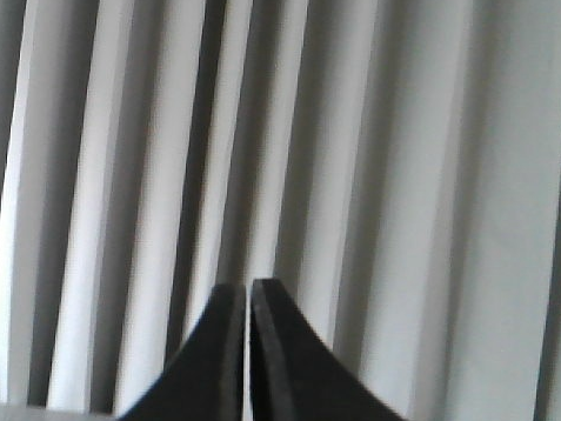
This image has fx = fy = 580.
Where along the depth axis is the spot at <428, 420>, counting from the camera? -> 85.6 cm
Checking: how far is the spot at <536, 373> from my camera right now? -> 82.9 cm
At what distance from the camera does the spot at <229, 25> appear? -> 75.9 cm
please estimate depth for the spot at <173, 256> -> 79.2 cm
Estimate the camera's range to the spot at <154, 269>. -> 79.5 cm
What's the as-the-crow-flies distance from the spot at <173, 256> to the spot at <154, 269>? -> 3.2 cm
What distance is there between the spot at <536, 373> and the spot at <434, 39>? -> 47.5 cm
Estimate the camera's range to the spot at <434, 39>. -> 76.2 cm
